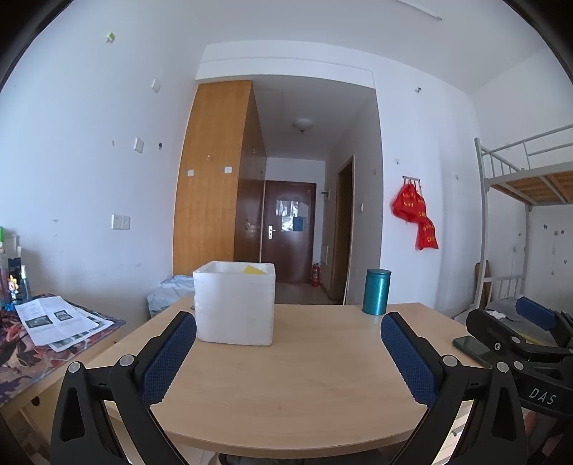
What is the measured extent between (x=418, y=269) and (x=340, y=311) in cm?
150.6

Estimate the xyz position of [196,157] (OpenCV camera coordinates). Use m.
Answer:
(-0.824, -0.825, 1.748)

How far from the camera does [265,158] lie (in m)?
3.86

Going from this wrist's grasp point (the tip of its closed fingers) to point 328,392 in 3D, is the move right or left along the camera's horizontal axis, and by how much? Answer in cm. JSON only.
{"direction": "right", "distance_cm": 6.5}

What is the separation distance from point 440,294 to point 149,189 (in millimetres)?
2741

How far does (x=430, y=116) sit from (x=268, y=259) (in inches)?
143.35

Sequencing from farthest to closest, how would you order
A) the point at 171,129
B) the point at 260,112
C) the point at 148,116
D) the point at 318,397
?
the point at 260,112, the point at 171,129, the point at 148,116, the point at 318,397

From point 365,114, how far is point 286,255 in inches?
116.89

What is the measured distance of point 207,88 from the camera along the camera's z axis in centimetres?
169.2

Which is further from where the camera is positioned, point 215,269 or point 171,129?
point 171,129

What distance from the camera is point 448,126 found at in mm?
1698

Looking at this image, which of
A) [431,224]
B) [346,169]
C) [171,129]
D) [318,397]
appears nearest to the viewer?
[318,397]

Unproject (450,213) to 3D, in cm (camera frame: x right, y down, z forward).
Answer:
(164.3, -36.7, 176.3)

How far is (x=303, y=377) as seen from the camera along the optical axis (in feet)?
1.09

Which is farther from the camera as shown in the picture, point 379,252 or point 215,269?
point 379,252

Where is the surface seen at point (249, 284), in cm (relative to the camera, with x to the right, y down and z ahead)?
(-7.5, 6.9, 43.0)

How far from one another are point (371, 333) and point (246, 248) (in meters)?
2.19

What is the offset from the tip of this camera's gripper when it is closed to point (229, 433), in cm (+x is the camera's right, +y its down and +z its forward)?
(-7.1, 18.9, 6.0)

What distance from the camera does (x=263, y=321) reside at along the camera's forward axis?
439 mm

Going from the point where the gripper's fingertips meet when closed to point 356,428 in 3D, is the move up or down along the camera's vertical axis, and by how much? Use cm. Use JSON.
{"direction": "down", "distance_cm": 19.8}

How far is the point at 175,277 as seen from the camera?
1760 millimetres

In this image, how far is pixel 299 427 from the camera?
0.699ft

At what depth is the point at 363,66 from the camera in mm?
1629

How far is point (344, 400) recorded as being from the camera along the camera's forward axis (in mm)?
268

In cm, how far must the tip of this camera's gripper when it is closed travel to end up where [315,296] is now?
345.7

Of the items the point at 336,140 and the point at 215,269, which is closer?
the point at 215,269

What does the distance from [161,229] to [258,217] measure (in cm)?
215.5
